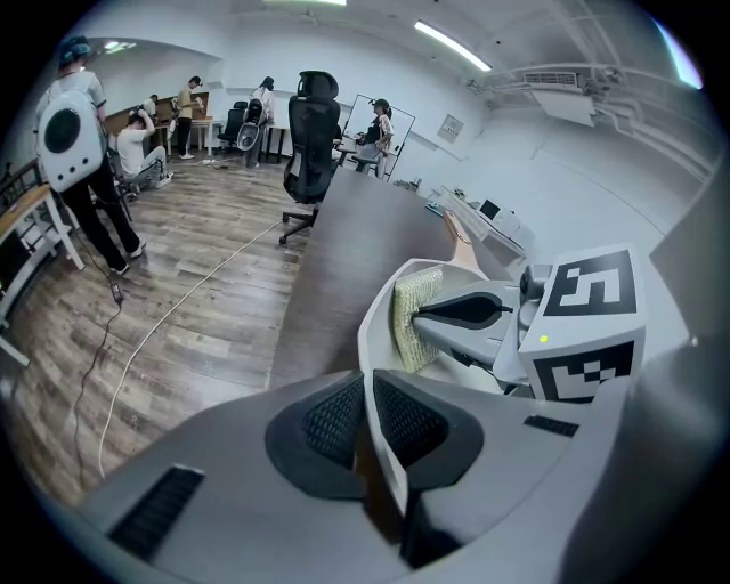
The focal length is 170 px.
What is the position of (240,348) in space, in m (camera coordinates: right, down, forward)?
(-0.671, 0.318, 0.771)

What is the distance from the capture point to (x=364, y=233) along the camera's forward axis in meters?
0.393

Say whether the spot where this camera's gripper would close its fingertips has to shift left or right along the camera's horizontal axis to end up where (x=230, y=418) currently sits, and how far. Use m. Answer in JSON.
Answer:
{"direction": "left", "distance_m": 0.061}

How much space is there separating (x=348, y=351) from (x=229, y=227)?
1.789 meters

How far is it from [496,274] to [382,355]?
2.151ft

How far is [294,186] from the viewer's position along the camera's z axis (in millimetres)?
1109

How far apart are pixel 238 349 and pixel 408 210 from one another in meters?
1.069

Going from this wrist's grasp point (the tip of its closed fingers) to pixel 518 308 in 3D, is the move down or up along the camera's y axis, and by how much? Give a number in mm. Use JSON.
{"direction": "up", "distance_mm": 37}

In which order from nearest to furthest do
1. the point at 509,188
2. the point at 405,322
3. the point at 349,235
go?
1. the point at 405,322
2. the point at 349,235
3. the point at 509,188

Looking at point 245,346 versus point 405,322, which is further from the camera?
point 245,346

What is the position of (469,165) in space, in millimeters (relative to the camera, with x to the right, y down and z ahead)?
(2572, -3077, 3404)

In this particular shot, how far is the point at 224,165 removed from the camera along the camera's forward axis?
86.15 inches

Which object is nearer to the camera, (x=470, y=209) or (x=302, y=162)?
(x=302, y=162)

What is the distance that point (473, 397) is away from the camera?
6.3cm

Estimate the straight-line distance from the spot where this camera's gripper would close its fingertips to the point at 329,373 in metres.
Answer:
0.084

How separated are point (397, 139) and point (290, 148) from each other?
246.2cm

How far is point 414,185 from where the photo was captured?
4.048 metres

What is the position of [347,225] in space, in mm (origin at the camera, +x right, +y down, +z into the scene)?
(-45, -149, 389)

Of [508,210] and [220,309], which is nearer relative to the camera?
[220,309]

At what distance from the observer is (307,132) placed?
2.751 feet

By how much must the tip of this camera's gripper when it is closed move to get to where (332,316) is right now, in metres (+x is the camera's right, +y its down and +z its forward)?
(-0.052, -0.018, 0.107)

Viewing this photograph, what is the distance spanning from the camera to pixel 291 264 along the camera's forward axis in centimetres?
129.2

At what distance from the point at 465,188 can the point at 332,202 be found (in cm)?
441.7

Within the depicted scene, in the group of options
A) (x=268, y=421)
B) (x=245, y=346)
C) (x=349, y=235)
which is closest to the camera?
(x=268, y=421)

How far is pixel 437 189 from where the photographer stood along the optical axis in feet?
13.634

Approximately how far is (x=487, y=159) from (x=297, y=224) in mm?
4330

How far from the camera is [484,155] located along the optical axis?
2.980m
